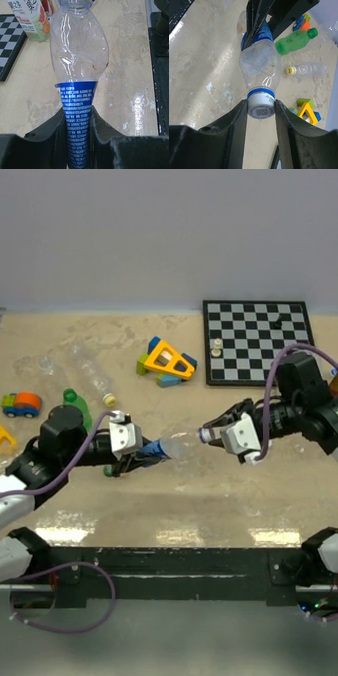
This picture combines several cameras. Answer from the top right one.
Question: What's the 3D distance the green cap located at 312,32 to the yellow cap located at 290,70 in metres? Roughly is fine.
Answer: 0.15 m

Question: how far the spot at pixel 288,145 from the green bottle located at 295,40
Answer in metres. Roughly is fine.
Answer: 0.42 m

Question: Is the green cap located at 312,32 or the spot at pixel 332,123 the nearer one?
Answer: the green cap located at 312,32

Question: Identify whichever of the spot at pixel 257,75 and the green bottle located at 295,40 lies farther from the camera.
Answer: the green bottle located at 295,40

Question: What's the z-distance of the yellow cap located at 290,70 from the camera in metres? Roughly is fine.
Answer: 0.50 m

